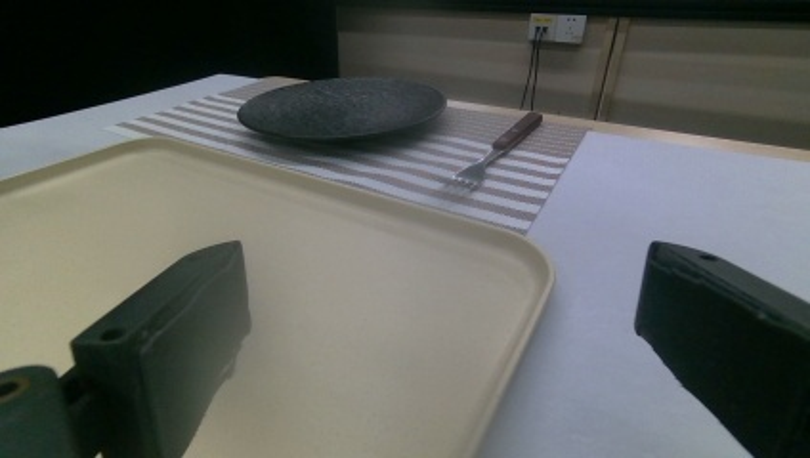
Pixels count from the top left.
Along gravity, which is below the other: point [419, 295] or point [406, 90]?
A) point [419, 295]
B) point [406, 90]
A
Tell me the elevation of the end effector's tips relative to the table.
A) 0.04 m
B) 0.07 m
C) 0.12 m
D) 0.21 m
B
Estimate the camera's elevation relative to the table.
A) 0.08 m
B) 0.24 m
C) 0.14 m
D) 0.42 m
C
